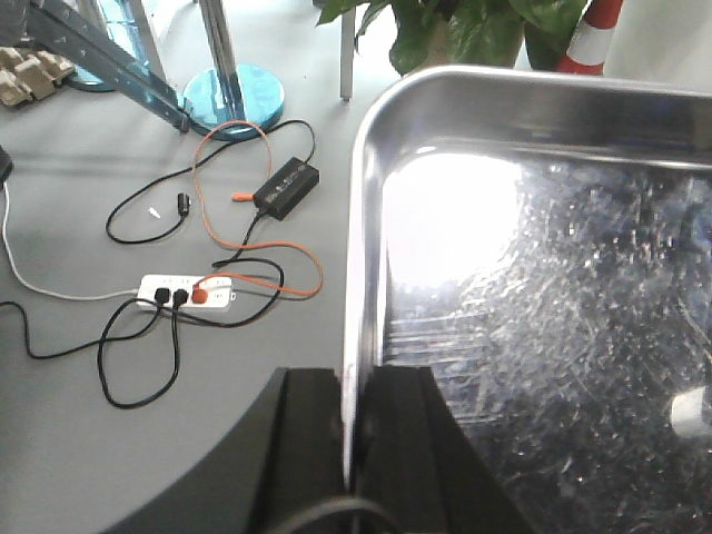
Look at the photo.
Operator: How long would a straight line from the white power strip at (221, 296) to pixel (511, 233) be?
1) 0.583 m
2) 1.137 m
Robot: 2)
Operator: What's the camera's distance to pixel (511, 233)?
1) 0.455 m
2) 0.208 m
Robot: 2)
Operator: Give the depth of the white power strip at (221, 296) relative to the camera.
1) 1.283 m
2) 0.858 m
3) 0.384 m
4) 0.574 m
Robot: 1)
